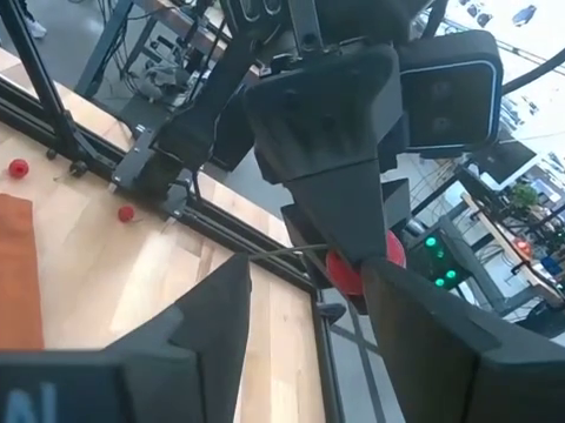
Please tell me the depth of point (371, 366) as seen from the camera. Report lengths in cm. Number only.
222.8

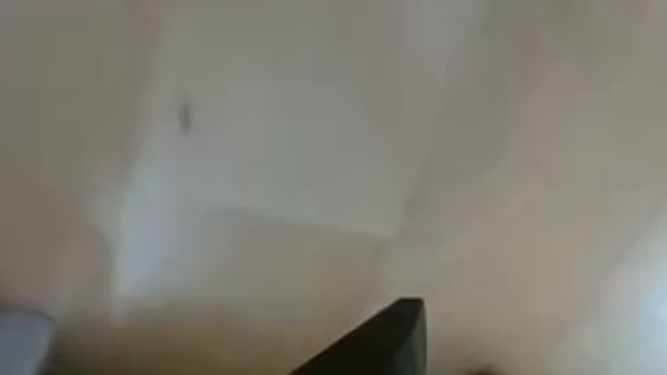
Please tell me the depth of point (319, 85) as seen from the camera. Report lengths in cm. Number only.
11.6

